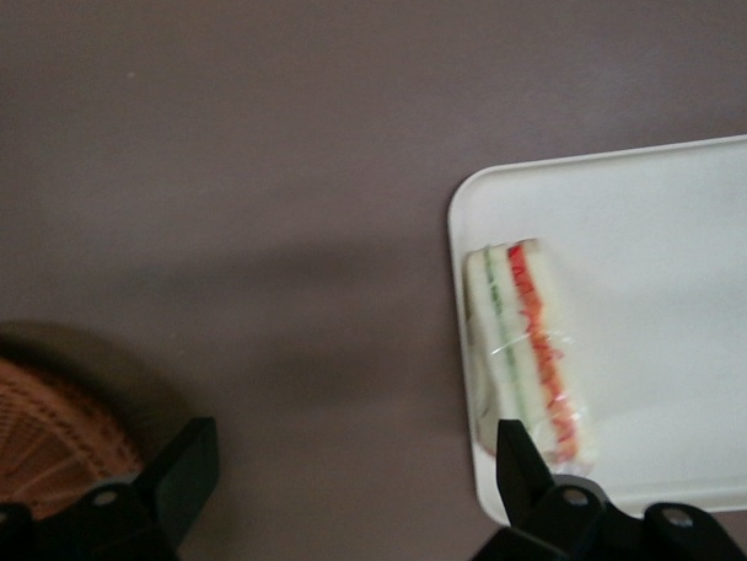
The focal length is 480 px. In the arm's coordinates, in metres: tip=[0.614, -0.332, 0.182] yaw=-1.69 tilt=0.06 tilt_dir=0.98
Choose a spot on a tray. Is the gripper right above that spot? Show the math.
Tray: pixel (688, 290)
Going straight down, the gripper lands at: (390, 309)
Offset right in the image ~ 0.208 m
Offset up in the image ~ 0.014 m
Image right, in the arm's axes = (cos(yaw), sin(yaw)) = (cos(-1.69), sin(-1.69)) = (-0.119, -0.993)
Image up, in the arm's axes = (-sin(yaw), cos(yaw)) = (0.993, -0.119)
Move = offset right * image right + offset up * image up = 0.208 * (-0.119, -0.993) + 0.014 * (0.993, -0.119) = (-0.011, -0.208) m
Target = tip + move = (0.614, -0.332) + (-0.011, -0.208) = (0.603, -0.540) m
Length of the move = sqrt((-0.011)**2 + (-0.208)**2) = 0.208 m
Lined up (within 0.02 m)? 0.208 >= 0.02, so no
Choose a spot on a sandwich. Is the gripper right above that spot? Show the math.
Sandwich: pixel (531, 353)
Going straight down, the gripper lands at: (390, 309)
Offset right in the image ~ 0.086 m
Offset up in the image ~ -0.013 m
Image right, in the arm's axes = (cos(yaw), sin(yaw)) = (cos(-1.69), sin(-1.69)) = (-0.119, -0.993)
Image up, in the arm's axes = (-sin(yaw), cos(yaw)) = (0.993, -0.119)
Move = offset right * image right + offset up * image up = 0.086 * (-0.119, -0.993) + (-0.013) * (0.993, -0.119) = (-0.023, -0.084) m
Target = tip + move = (0.614, -0.332) + (-0.023, -0.084) = (0.591, -0.416) m
Length of the move = sqrt((-0.023)**2 + (-0.084)**2) = 0.087 m
Lined up (within 0.02 m)? 0.087 >= 0.02, so no
